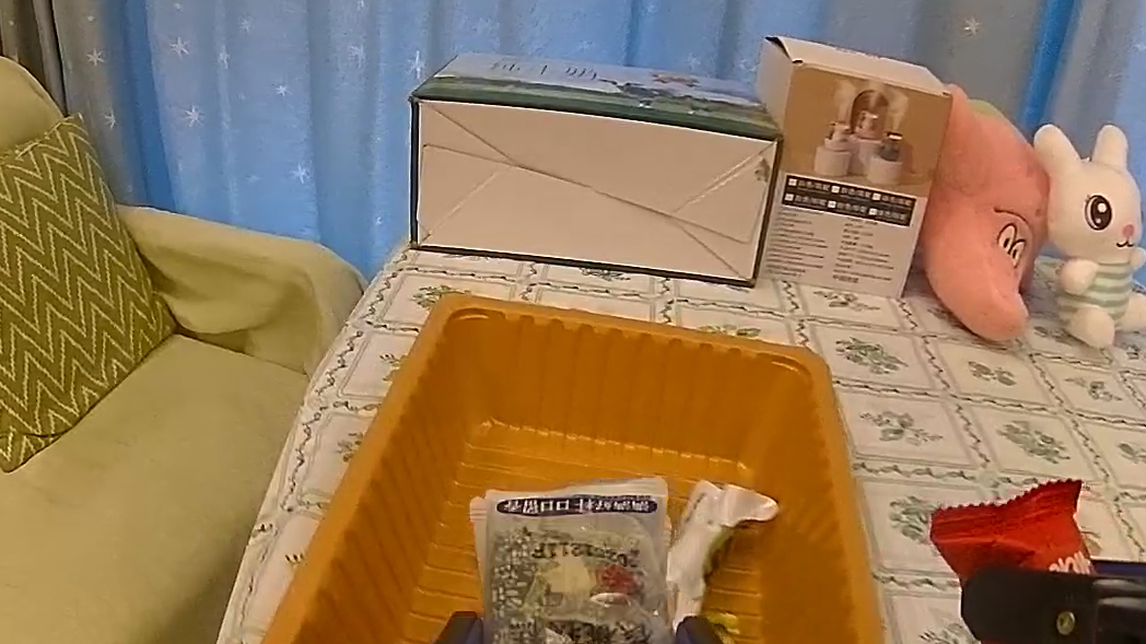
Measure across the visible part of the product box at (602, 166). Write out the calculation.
Real size ≈ 26.9 cm
Edge pixels: (412, 144), (772, 186)
Size in pixels = sqrt((772 - 412)^2 + (186 - 144)^2) = 362 px
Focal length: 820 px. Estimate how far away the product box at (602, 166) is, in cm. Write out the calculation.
Depth = focal length * real size / size in pixels = 820 * 26.9 / 362 = 60.9 cm
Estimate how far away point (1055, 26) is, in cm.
67.0
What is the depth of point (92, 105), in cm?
106.0
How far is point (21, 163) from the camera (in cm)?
85.5
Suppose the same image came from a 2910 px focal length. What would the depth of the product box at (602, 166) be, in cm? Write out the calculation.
Depth = focal length * real size / size in pixels = 2910 * 26.9 / 362 = 216.2 cm
